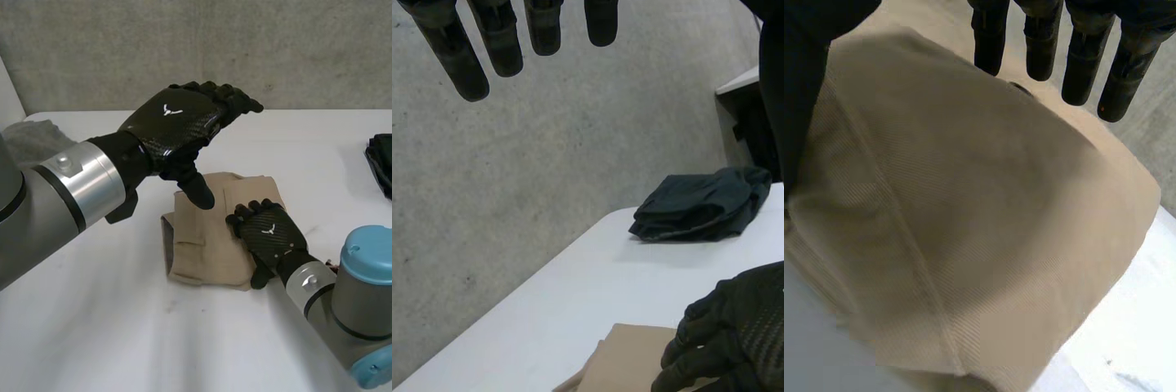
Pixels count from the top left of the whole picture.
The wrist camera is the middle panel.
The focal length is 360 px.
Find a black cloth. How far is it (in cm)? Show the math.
Pixel: (703, 206)
Edges: (636, 210), (765, 200)
Size in pixels = √((765 − 636)² + (210 − 200)²) = 129 px
True size ≈ 23.3 cm
Distance = focal length × true size / size in pixels = 360 × 23.3 / 129 = 65.0 cm
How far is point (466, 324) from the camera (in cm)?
66.7
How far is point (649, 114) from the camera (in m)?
1.263
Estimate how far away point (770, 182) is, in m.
0.688
